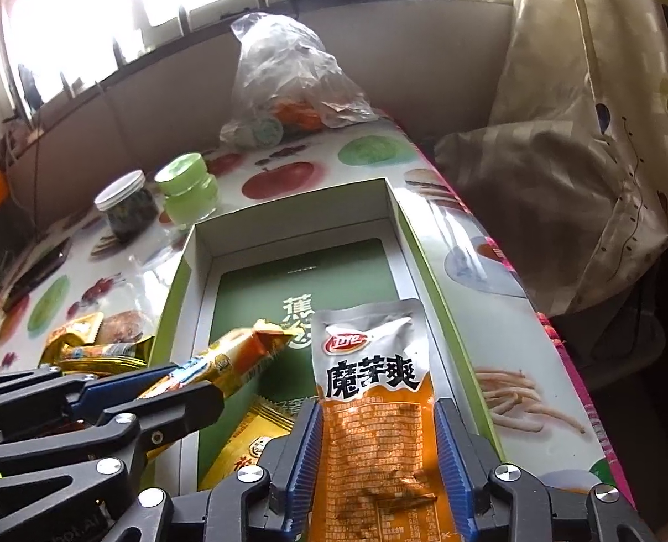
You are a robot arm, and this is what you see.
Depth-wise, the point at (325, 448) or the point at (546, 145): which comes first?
The point at (325, 448)
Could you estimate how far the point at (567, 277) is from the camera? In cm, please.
40.8 cm
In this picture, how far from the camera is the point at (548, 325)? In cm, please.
15.9 cm
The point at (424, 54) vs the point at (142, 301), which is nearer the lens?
The point at (142, 301)
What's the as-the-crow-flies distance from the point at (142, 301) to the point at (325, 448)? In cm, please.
21.8 cm
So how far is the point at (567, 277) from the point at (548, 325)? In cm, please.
33.1 cm
